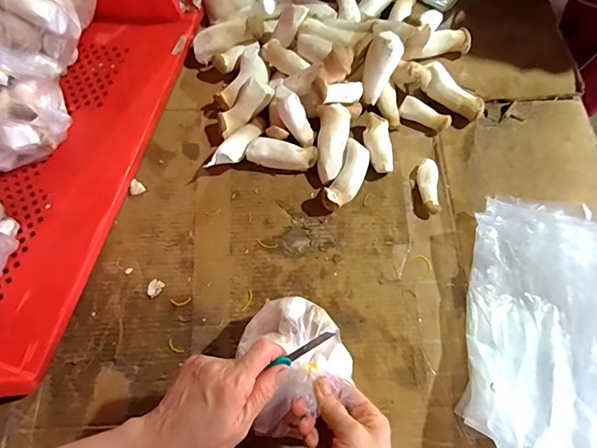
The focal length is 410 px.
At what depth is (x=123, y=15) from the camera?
0.660 metres

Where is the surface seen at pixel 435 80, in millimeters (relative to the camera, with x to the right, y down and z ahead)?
(209, -218, 606)

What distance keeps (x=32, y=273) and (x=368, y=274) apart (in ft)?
1.419

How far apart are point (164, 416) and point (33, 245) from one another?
13.75 inches

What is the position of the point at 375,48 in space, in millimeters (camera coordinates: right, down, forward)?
(113, -256, 582)

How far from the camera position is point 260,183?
23.70 inches

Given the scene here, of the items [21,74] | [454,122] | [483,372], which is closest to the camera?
[483,372]

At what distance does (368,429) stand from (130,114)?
51.4cm

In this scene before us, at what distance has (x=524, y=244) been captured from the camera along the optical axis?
526mm

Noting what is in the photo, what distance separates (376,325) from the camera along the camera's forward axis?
0.534 meters

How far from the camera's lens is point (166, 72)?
0.633 meters

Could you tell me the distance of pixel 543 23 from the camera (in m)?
0.684

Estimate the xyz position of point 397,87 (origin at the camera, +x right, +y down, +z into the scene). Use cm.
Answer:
(15.6, -21.4, 62.6)

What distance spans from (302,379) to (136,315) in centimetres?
26.5

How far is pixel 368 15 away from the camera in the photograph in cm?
65.8

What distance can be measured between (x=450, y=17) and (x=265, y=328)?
2.014ft

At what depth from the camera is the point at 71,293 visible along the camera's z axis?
0.534 m

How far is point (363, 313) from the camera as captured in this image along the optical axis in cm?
54.0

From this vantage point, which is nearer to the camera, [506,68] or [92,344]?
[92,344]

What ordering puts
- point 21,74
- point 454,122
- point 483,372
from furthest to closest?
point 454,122, point 21,74, point 483,372

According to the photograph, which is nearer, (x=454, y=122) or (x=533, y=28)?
(x=454, y=122)

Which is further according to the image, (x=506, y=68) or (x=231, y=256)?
(x=506, y=68)

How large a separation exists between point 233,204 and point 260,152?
0.269 ft
